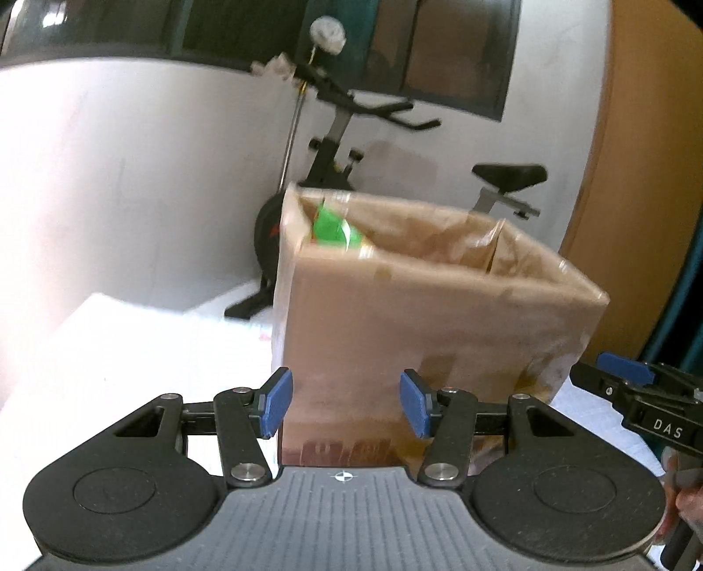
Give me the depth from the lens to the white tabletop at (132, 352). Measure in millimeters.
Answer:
389 mm
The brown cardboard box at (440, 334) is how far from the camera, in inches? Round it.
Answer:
9 in
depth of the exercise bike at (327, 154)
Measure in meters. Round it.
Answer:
1.10 m
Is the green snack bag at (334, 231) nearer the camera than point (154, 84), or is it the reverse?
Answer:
the green snack bag at (334, 231)
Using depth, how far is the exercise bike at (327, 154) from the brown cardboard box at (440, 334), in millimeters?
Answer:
1043 mm
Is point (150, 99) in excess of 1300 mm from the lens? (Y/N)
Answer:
N
